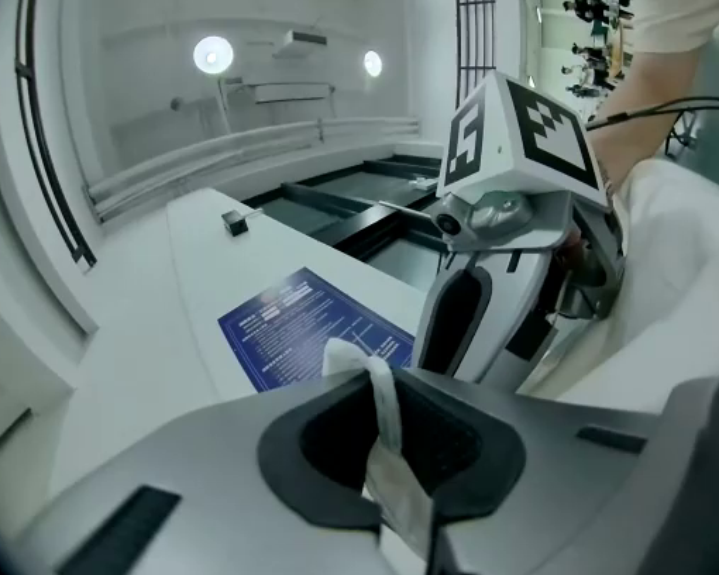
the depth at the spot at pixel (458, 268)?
It's 141 mm away.

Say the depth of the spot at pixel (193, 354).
Depth: 464 mm.

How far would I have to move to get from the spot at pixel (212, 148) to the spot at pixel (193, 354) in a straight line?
2884 mm

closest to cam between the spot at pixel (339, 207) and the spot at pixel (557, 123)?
It looks like the spot at pixel (557, 123) is nearer.

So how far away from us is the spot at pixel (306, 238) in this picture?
Its depth is about 832 mm.

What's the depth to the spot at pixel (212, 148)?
The camera is 2102 mm from the spot at pixel (212, 148).

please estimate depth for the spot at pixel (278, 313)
I'd say 539 mm.

